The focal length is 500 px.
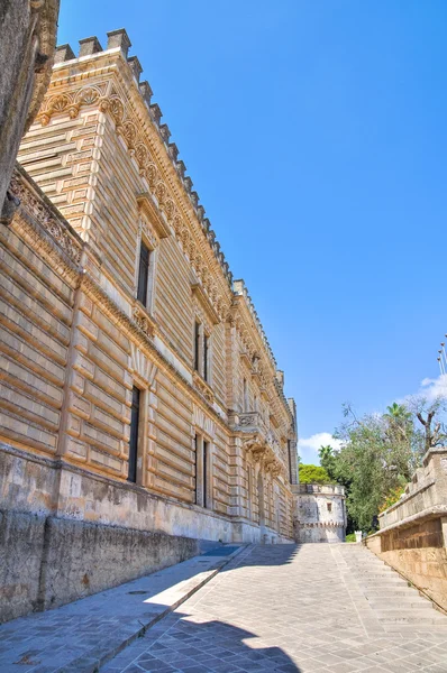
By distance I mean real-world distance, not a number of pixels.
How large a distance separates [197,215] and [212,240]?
11.8 ft

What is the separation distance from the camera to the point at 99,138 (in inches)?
436

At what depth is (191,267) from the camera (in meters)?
18.0

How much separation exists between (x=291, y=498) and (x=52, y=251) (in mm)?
37545

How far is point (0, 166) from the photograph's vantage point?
3.70 meters

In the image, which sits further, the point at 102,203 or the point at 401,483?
the point at 401,483

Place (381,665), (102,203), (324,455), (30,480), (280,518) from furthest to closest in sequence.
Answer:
1. (324,455)
2. (280,518)
3. (102,203)
4. (30,480)
5. (381,665)

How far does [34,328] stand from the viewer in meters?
7.73

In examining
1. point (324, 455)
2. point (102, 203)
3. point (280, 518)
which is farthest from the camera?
point (324, 455)

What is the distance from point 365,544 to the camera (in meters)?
15.9

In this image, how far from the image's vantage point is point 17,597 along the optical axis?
613 centimetres

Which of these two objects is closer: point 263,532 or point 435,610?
point 435,610

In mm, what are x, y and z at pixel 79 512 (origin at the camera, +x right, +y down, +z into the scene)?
(-2288, 2787, 7969)

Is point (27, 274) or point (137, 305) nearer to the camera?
point (27, 274)

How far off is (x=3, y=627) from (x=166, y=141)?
13912 mm

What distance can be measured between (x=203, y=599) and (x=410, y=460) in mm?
21742

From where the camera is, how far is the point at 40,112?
11.9 metres

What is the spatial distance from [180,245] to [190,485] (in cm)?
776

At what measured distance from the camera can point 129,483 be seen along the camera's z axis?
1018cm

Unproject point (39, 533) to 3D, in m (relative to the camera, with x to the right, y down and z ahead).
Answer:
(-2.44, 2.62, 6.68)

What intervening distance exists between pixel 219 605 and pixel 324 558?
648 centimetres

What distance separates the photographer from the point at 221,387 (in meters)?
21.1

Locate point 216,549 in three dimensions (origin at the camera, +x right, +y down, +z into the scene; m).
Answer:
(-0.21, 6.05, 14.28)
